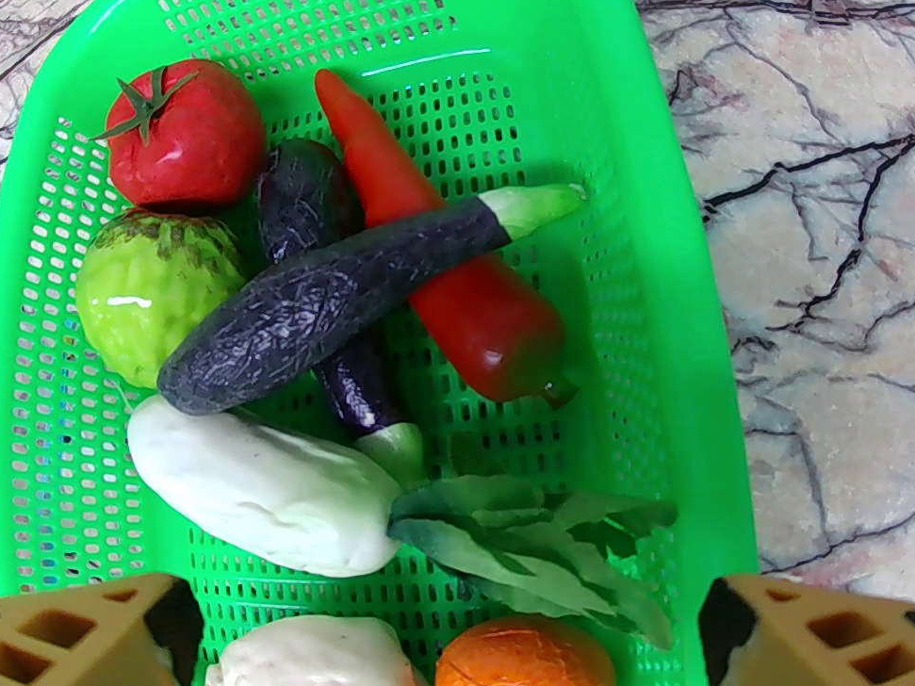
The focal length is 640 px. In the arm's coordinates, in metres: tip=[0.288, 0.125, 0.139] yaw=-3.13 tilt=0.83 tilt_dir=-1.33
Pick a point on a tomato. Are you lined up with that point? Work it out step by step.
Tomato: pixel (186, 136)
Going straight down, the gripper lands at: (526, 534)
Gap right in the picture ≈ -0.137 m
Gap up in the picture ≈ 0.146 m
Picture right, in the arm's axes = (cos(yaw), sin(yaw)) = (cos(-3.13), sin(-3.13)) = (-1.000, -0.012)
Picture up, in the arm's axes = (-sin(yaw), cos(yaw)) = (0.012, -1.000)
Move = gap right × picture right + gap up × picture up = -0.137 × (-1.000, -0.012) + 0.146 × (0.012, -1.000) = (0.139, -0.144) m
Target = tip + move = (0.288, 0.125) + (0.139, -0.144) = (0.427, -0.019) m
Distance to move = √(0.139² + (-0.144)²) = 0.200 m
Lined up (within 0.02 m)? 0.200 ≥ 0.02, so no
